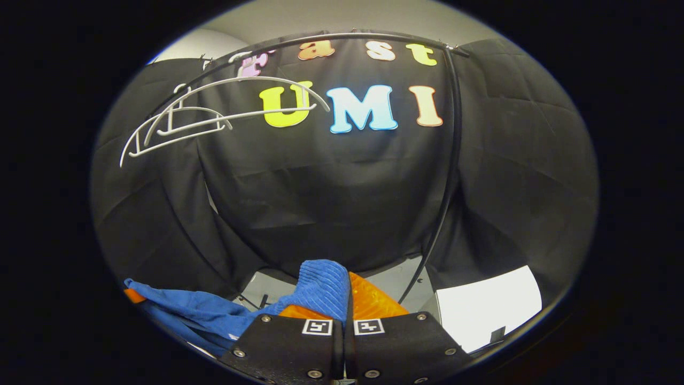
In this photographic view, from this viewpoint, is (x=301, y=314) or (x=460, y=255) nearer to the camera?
(x=301, y=314)

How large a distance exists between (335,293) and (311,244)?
1.02m

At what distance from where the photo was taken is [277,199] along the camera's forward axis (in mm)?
974

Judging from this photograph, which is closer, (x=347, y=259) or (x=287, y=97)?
(x=287, y=97)

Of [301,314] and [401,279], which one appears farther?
[401,279]

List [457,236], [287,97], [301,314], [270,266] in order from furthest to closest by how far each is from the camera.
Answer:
[270,266]
[457,236]
[287,97]
[301,314]

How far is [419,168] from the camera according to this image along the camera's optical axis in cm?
93.2

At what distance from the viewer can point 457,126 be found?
0.25 metres

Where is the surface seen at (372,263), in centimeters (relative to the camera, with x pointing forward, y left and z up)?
(116.8, -22.7, -56.5)

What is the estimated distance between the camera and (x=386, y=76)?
726 millimetres

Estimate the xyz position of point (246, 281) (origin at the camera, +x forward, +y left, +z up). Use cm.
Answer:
(103.2, 75.8, -76.3)

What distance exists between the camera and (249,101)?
2.704 ft

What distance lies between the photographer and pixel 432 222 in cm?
113.1

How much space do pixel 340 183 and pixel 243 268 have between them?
1.06 meters

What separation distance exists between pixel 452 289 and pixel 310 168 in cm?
93.8

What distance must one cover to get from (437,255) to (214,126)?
197.4 cm

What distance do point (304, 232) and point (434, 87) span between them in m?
1.32

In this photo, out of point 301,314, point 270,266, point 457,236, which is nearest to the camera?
point 301,314

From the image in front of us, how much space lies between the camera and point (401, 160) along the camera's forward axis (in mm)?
906

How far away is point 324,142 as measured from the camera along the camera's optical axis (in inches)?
34.77

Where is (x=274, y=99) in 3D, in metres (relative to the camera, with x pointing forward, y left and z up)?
(0.831, 0.417, 0.677)

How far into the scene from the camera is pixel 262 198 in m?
0.97

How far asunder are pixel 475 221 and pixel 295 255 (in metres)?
1.20
